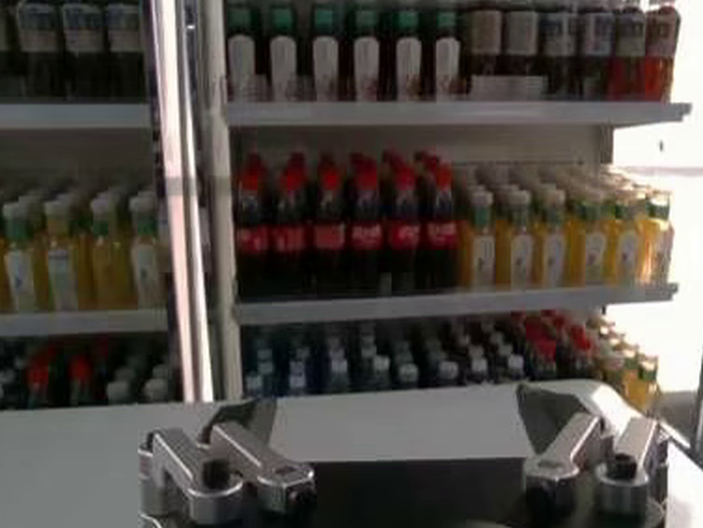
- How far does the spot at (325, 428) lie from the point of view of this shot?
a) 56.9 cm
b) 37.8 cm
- a) 56.9 cm
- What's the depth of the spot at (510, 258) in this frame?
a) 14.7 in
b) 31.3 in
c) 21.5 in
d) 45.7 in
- d) 45.7 in
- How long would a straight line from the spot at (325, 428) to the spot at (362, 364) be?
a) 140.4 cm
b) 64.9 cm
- b) 64.9 cm
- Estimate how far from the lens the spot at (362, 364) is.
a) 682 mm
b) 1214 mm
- b) 1214 mm
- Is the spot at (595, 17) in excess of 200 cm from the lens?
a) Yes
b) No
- b) No
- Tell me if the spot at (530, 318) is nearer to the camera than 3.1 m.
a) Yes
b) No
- a) Yes
